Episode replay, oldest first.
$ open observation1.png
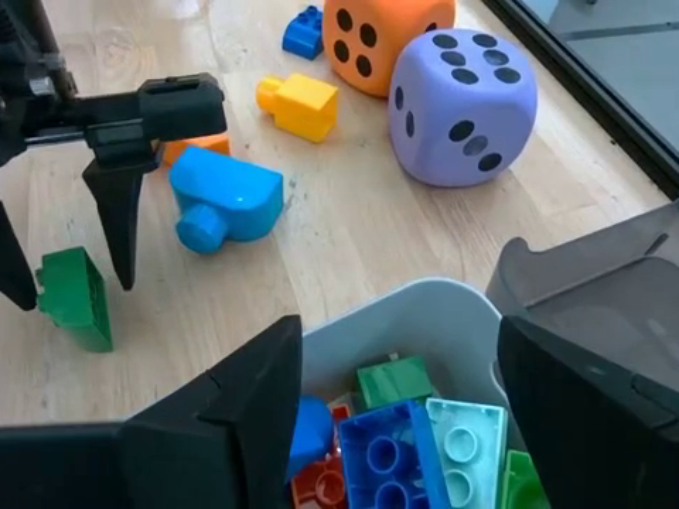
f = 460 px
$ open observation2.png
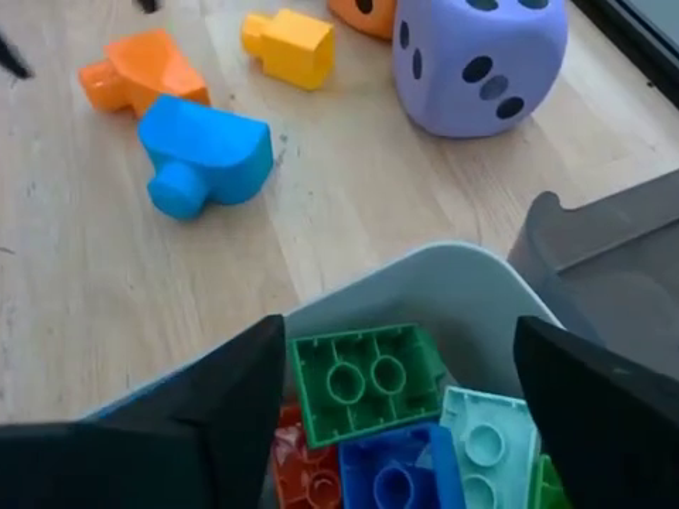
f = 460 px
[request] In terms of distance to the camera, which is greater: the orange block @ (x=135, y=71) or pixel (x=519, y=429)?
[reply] The orange block @ (x=135, y=71)
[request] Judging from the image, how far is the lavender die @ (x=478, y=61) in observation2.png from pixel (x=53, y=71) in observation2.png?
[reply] 26.2 cm
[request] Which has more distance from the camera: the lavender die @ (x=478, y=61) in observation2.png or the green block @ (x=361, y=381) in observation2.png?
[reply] The lavender die
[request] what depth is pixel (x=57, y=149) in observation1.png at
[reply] 31.7 cm
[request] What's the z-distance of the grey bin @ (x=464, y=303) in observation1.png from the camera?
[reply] 18.9 cm
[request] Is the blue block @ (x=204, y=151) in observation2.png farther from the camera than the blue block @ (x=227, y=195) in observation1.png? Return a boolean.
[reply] False
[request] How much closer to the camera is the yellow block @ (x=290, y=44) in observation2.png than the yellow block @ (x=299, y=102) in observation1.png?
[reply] 4.2 cm
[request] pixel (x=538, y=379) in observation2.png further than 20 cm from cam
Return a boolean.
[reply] False
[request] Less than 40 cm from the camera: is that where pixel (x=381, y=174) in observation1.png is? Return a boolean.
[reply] True
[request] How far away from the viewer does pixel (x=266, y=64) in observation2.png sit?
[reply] 29.7 cm
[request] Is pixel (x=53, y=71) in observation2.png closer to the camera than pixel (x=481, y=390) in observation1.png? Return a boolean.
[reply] False
